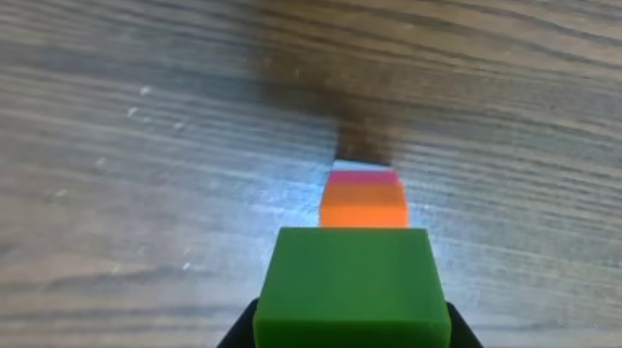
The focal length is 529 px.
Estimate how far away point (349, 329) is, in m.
0.073
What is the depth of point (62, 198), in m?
0.235
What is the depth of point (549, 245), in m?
0.233
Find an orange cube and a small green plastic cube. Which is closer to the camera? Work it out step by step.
Orange cube: pixel (365, 205), depth: about 16.4 cm
Small green plastic cube: pixel (351, 296), depth: about 7.7 cm
Comparison: 7.7 < 16.4
Closer: small green plastic cube
